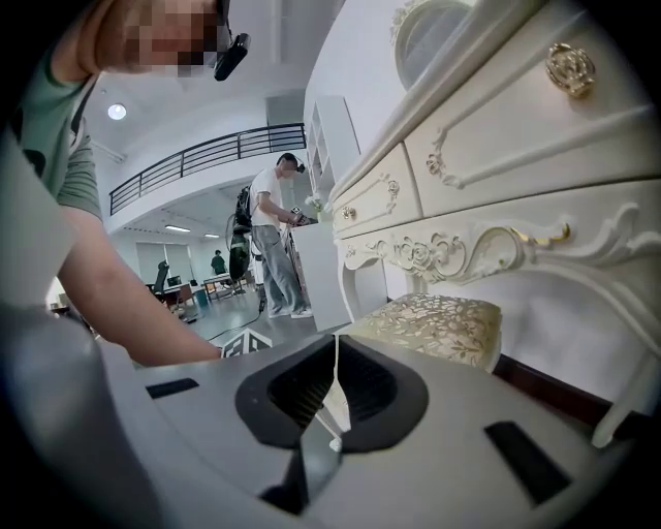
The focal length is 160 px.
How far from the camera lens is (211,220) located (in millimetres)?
4517

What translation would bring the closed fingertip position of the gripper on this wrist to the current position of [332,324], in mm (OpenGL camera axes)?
(0, -414, -992)

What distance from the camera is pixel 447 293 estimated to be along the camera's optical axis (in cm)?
60.4

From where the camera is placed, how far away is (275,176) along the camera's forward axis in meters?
1.225

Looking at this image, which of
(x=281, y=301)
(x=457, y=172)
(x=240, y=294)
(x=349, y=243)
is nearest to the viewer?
(x=457, y=172)

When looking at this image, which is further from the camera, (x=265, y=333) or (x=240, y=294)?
(x=240, y=294)

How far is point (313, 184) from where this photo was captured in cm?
180.9

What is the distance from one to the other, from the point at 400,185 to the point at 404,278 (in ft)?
2.688

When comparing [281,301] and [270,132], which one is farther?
[270,132]

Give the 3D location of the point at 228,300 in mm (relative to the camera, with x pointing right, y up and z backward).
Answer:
(-2055, -766, -2707)

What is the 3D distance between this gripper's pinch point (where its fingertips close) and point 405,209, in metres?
0.210

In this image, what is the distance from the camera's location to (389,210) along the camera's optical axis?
25.3cm

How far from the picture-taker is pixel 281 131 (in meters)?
2.954

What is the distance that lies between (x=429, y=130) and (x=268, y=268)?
1.481 m

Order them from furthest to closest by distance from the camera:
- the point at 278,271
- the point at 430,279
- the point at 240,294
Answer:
the point at 240,294
the point at 278,271
the point at 430,279

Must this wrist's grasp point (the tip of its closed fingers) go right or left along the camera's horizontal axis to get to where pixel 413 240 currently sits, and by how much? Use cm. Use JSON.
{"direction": "right", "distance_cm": 12.4}

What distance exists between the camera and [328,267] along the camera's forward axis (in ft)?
3.492

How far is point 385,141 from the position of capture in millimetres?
197

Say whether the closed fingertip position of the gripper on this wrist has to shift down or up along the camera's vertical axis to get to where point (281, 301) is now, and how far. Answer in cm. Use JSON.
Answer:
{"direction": "down", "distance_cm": 33.9}

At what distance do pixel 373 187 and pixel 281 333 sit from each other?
3.973 ft

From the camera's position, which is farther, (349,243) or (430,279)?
(349,243)

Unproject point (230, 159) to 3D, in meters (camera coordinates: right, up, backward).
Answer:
(-2.307, 2.302, -2.792)

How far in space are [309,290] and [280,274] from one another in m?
0.367

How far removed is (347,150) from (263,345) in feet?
4.250

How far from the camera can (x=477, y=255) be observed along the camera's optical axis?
0.121 metres

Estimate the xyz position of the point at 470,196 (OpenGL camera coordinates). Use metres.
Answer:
(0.138, 0.065, -0.120)

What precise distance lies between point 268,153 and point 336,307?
3.466m
